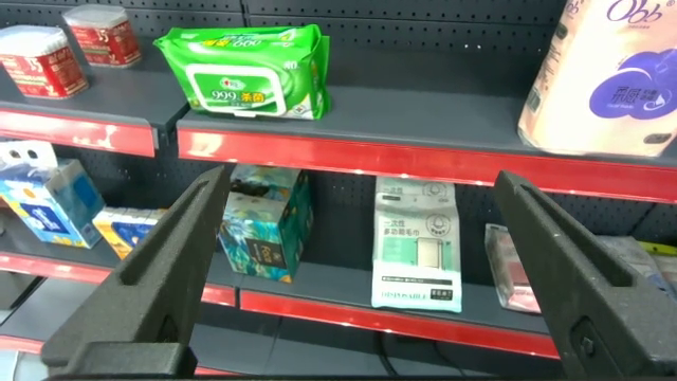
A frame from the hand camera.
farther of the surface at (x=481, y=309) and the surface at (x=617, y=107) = surface at (x=481, y=309)
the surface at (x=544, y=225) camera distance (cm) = 9.8
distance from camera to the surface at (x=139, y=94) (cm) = 47.7
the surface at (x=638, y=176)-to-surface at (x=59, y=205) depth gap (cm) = 27.1
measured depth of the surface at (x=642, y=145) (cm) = 37.6
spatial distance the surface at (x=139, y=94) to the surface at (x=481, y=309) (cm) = 68.4
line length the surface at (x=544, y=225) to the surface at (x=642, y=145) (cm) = 39.3
